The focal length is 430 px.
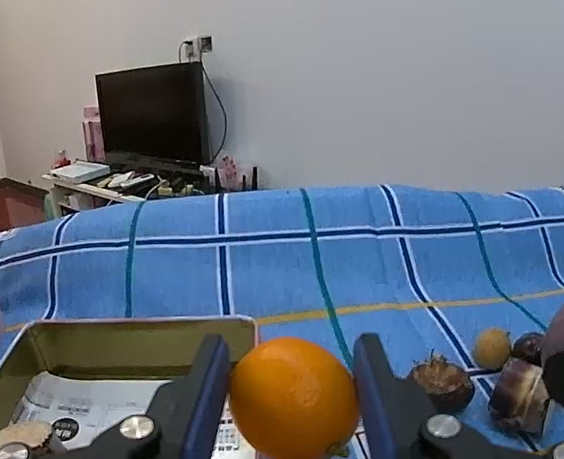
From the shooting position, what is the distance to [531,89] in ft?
3.51

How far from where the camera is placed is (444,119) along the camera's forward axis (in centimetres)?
126.4

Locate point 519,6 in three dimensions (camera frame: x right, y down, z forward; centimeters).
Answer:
(70.3, -67.0, 100.1)

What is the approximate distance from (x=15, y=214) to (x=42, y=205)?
0.805 ft

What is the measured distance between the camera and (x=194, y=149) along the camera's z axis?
5.773 feet

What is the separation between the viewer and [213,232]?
1.176 feet

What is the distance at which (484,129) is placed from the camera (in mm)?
1197

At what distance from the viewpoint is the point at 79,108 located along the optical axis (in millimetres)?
2416

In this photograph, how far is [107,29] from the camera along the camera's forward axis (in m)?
2.05

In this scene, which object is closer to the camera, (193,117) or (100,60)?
(193,117)

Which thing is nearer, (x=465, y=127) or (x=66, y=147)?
(x=465, y=127)

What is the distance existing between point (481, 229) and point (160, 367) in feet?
0.98

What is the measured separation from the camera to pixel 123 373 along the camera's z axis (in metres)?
0.25

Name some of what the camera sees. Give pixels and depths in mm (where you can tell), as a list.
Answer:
- open metal tin (136, 330): 236 mm
- brown round fruit (24, 442)

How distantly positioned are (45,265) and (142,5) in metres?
1.97

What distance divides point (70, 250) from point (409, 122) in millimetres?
1219

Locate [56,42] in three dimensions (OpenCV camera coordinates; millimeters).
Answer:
(-1536, -1273, 2403)

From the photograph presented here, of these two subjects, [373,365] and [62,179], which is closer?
[373,365]
